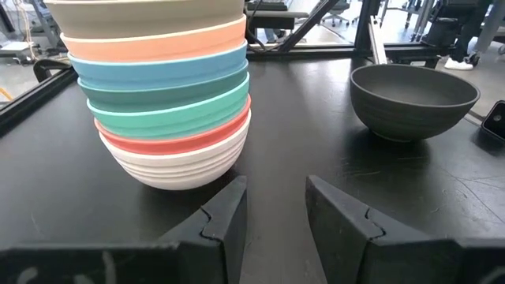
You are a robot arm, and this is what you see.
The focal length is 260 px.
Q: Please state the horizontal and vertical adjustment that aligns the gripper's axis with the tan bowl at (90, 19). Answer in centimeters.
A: left 10.7 centimetres; up 7.4 centimetres
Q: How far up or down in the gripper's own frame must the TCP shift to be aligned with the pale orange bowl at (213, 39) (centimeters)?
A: up 6.3 centimetres
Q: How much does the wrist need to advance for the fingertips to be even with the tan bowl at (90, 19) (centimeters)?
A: approx. 6.7 centimetres
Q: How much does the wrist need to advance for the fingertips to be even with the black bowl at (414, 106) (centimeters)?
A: approx. 17.6 centimetres
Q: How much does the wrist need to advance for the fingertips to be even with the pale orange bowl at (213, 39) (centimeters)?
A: approx. 9.0 centimetres
